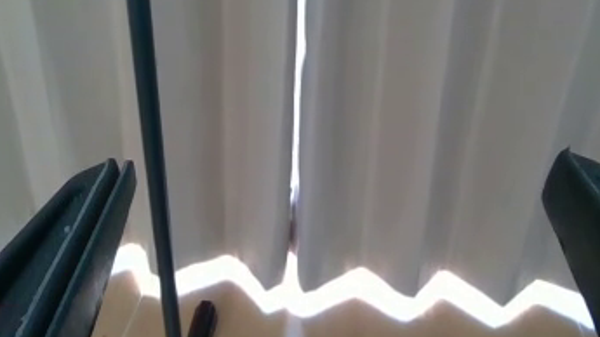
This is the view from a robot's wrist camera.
The surface at (411, 174) sits 91.9 cm from the camera.
The surface at (293, 315) sits 102.7 cm from the camera.
The surface at (254, 165) sits 95.3 cm from the camera.
The surface at (479, 334) sits 100.6 cm from the camera.
The surface at (96, 101) sits 92.4 cm from the camera.
The surface at (47, 35) sits 86.3 cm from the camera.
The range from the camera to the surface at (409, 249) is 99.4 cm.
